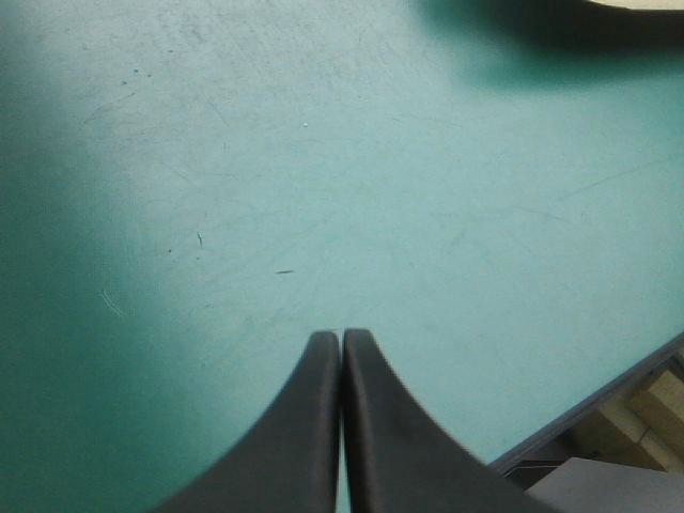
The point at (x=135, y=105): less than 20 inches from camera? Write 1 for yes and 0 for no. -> 1
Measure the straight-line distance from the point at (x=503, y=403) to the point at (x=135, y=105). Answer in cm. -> Approximately 28.0 centimetres.
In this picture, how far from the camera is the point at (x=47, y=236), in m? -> Around 0.286 metres.
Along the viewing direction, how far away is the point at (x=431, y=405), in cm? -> Roughly 24.7 centimetres.
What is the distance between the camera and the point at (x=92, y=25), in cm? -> Approximately 38.5 centimetres.
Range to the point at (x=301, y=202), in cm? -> It's about 30.8 centimetres away.
